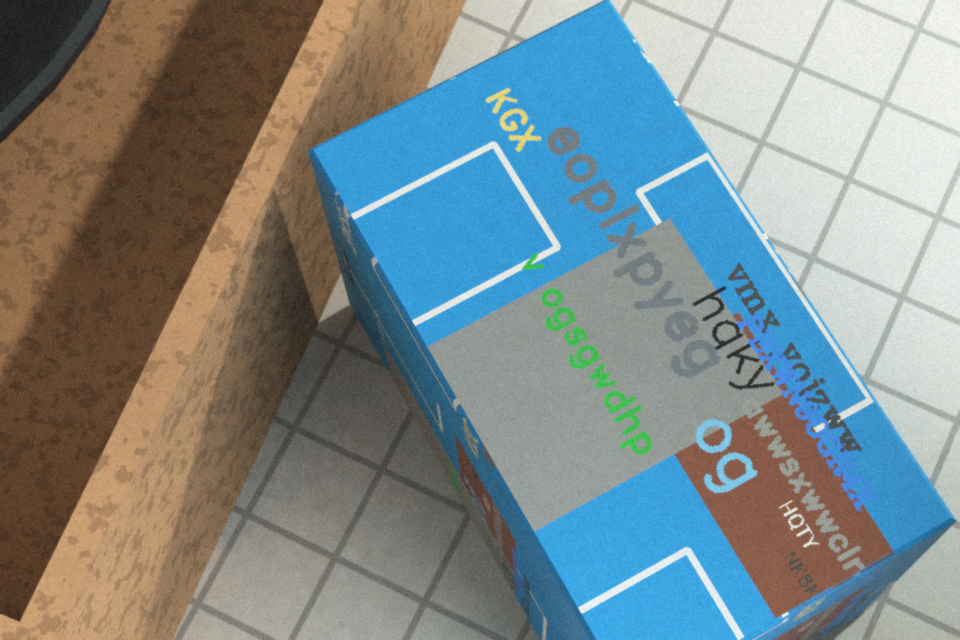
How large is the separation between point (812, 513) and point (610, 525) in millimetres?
34

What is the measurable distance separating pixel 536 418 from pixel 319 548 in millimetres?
93

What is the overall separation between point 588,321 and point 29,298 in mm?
148

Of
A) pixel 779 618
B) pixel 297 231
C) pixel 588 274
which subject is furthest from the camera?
pixel 297 231

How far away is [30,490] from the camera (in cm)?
37.6

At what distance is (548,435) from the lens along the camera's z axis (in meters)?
0.296

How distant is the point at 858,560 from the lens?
288 millimetres

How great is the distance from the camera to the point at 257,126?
1.327 ft

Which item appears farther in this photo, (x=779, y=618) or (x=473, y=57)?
(x=473, y=57)

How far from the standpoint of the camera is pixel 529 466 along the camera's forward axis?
29.5 cm

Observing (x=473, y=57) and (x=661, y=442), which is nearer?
(x=661, y=442)

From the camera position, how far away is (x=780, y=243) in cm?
39.4

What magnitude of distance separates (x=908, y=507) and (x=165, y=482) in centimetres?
13.3

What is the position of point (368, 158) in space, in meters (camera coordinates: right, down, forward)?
(-0.020, -0.029, 0.315)

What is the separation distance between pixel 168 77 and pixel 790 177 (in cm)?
14.6

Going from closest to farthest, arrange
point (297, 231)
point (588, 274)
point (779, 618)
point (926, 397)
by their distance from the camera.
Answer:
point (779, 618), point (588, 274), point (297, 231), point (926, 397)

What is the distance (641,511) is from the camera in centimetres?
29.2

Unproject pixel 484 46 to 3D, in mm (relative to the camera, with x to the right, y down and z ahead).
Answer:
(1, -65, 413)

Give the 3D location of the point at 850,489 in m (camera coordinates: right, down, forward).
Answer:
(0.062, 0.028, 0.292)

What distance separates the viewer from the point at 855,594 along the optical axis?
31.5cm

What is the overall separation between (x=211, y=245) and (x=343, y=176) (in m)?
0.027

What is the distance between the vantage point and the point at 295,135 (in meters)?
0.323

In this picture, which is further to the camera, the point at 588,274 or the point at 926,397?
the point at 926,397
